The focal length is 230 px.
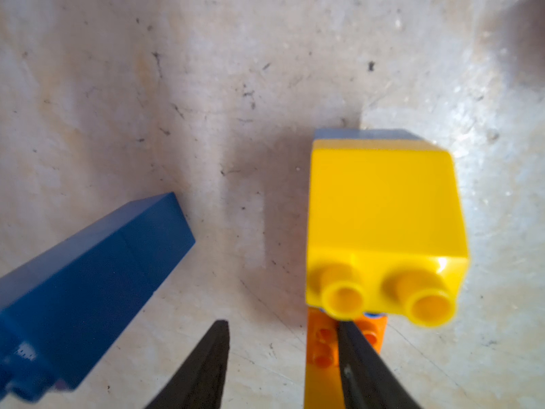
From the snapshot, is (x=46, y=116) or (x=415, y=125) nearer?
(x=415, y=125)

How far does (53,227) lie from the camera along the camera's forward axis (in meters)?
0.155

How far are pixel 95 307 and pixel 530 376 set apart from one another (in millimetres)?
233

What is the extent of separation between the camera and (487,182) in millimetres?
96

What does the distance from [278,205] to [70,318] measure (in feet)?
0.281

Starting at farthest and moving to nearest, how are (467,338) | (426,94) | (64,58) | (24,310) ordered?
(467,338)
(64,58)
(426,94)
(24,310)

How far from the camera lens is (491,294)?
11.7 cm

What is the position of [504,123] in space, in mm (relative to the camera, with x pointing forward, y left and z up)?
(86, -92, 30)

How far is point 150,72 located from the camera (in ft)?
0.340

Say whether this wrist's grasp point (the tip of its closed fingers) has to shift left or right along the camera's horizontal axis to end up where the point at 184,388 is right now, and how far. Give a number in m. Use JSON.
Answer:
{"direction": "left", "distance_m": 0.027}

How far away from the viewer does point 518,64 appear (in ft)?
0.258

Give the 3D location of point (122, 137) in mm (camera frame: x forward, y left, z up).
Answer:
(119, 76, 32)

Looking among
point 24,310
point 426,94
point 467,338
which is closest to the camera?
point 24,310

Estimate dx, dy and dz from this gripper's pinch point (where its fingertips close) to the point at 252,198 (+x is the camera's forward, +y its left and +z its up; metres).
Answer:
(0.024, 0.014, 0.052)

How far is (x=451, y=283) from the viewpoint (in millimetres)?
45

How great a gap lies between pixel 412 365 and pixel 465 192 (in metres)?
0.115

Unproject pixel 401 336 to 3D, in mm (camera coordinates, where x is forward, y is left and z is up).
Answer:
(140, -80, -77)

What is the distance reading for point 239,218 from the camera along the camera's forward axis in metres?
0.126

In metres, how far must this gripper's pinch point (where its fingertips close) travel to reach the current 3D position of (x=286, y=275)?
0.042

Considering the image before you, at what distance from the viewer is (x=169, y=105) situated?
0.354 feet

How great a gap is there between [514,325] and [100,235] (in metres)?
0.209

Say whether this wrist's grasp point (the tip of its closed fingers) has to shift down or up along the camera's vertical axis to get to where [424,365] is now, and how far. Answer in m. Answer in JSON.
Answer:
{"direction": "down", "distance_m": 0.049}

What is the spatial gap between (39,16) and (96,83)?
31 millimetres

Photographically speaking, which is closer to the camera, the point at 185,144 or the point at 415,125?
the point at 415,125

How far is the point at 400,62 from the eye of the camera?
3.34 inches

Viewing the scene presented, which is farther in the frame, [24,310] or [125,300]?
[125,300]
